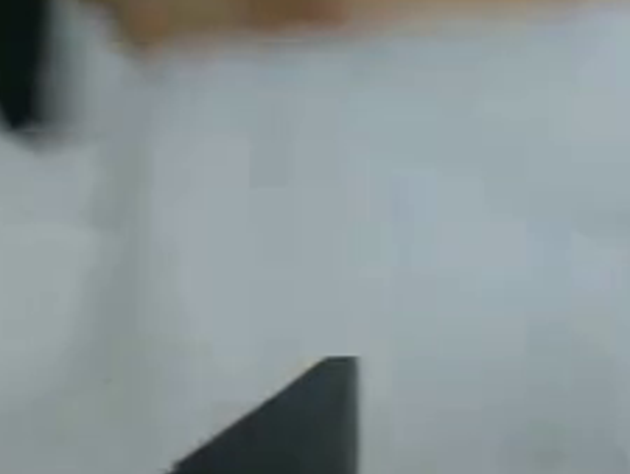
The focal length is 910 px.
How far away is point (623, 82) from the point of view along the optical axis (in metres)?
0.18

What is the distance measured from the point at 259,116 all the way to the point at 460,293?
0.06m

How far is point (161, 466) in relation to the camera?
16.4cm

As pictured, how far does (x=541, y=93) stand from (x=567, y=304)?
4.8cm

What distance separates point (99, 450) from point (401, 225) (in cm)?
6.8

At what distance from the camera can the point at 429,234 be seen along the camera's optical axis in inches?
6.80

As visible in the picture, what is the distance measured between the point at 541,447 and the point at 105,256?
94mm

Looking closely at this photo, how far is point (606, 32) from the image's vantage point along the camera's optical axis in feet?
0.62

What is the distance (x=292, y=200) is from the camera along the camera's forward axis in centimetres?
18.5

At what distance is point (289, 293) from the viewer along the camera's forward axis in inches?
6.88

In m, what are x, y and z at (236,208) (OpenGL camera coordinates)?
(-0.015, 0.006, -0.187)

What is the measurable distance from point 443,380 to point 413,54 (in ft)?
0.25

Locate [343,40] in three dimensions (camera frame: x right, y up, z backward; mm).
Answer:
(7, 43, -203)

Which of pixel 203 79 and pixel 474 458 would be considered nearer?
pixel 474 458

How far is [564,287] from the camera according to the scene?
161mm

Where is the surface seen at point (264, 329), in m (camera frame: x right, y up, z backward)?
(-0.009, -0.017, -0.172)

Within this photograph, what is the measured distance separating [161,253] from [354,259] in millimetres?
39

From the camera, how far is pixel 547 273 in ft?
0.53

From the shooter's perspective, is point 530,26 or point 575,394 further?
point 530,26

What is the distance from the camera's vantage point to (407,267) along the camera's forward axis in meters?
0.17
